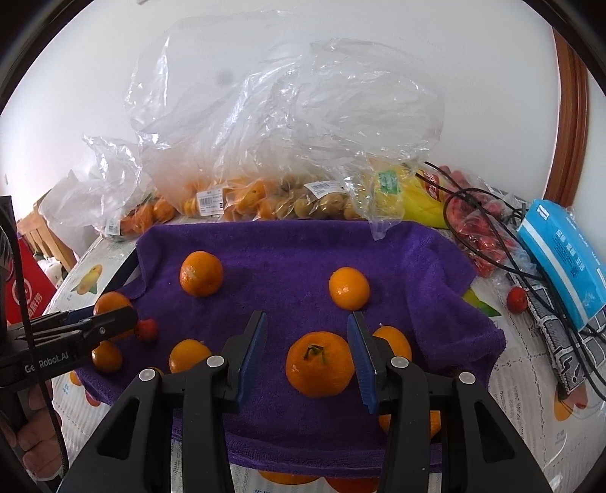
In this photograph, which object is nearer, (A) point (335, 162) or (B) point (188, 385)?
(B) point (188, 385)

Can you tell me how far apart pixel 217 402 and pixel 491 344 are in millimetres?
144

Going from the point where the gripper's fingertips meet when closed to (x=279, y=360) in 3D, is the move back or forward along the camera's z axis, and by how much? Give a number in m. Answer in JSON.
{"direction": "forward", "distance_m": 0.031}

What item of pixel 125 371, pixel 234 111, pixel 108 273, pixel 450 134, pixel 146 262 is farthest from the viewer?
pixel 450 134

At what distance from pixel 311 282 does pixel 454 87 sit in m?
0.370

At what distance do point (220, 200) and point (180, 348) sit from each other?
8.51 inches

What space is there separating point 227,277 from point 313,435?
0.168 m

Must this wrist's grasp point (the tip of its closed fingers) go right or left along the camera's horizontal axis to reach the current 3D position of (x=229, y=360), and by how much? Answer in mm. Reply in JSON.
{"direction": "left", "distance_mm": 30}

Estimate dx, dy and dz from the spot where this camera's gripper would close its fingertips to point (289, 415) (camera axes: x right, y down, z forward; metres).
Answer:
(-0.013, 0.067, -0.001)

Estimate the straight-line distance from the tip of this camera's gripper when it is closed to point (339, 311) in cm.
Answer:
6.4

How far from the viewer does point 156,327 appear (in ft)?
0.571

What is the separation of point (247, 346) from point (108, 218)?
0.364 m

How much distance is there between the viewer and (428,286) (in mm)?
167

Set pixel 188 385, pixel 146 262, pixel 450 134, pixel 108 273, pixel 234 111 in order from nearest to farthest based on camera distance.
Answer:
pixel 188 385 < pixel 234 111 < pixel 146 262 < pixel 108 273 < pixel 450 134

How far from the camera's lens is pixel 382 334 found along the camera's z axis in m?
0.142

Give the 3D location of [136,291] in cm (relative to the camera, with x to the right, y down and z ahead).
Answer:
(-19.4, 3.7, 21.1)

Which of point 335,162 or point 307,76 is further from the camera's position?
point 335,162

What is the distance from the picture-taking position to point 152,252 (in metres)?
0.244

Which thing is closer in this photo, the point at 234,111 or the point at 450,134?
the point at 234,111

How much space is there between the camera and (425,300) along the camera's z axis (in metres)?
0.164

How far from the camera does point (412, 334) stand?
163mm

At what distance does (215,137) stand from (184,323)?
19.6cm

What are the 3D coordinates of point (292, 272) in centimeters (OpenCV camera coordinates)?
(-1.5, 1.4, 22.6)

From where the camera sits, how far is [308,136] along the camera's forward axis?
0.201 meters

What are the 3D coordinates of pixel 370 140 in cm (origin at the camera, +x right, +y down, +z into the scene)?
(6.0, -11.2, 19.7)

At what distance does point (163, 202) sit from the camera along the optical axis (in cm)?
32.6

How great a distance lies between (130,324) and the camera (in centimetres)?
13.5
